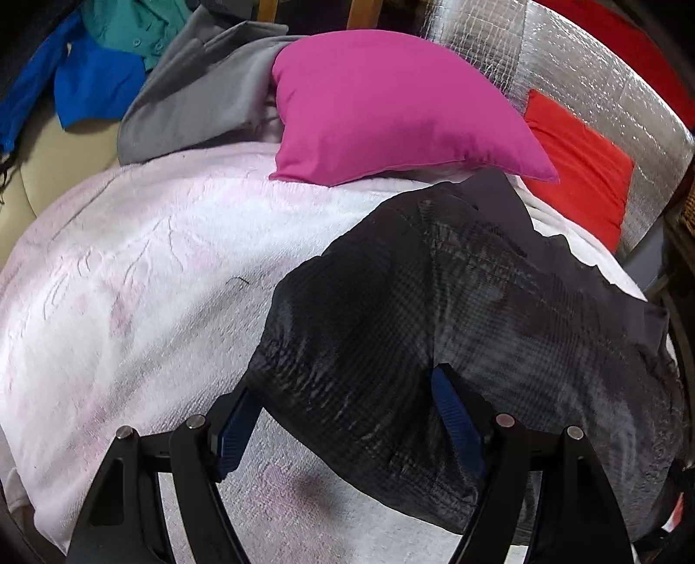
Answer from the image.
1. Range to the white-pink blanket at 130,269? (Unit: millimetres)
173 millimetres.
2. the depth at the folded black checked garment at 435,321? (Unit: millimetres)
136 millimetres.
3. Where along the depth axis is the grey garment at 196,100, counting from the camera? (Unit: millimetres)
290 millimetres.
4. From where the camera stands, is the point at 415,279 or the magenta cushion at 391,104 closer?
The point at 415,279.
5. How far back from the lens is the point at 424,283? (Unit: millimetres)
145 millimetres.
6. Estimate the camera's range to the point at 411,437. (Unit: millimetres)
101 millimetres.
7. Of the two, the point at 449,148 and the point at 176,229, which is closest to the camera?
The point at 176,229.
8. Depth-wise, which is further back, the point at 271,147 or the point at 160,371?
The point at 271,147.
